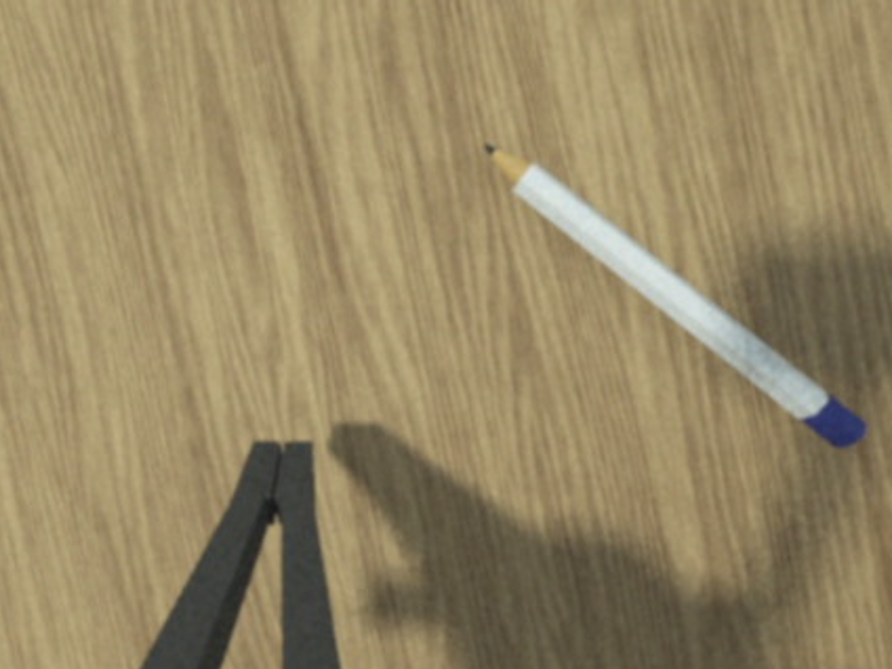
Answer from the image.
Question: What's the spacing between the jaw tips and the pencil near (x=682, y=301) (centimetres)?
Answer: about 12.1 centimetres

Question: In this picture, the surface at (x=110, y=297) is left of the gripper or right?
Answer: left

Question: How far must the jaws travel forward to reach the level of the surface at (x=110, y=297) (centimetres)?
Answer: about 6.1 centimetres

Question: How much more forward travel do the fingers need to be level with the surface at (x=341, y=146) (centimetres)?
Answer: about 7.1 centimetres

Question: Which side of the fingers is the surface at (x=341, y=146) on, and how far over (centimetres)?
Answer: right: 1.6 centimetres

